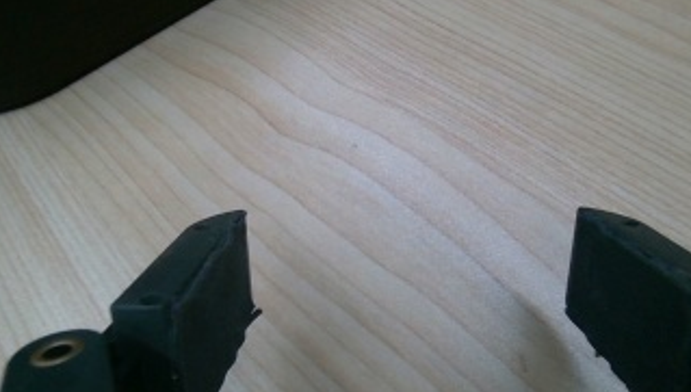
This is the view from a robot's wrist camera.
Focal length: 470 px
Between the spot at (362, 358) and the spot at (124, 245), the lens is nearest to the spot at (362, 358).
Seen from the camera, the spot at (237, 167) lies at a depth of 14 cm.
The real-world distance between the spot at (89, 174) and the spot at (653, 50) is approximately 19 cm.
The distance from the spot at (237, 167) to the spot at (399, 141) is 5 cm.
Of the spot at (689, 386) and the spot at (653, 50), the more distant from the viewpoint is the spot at (653, 50).
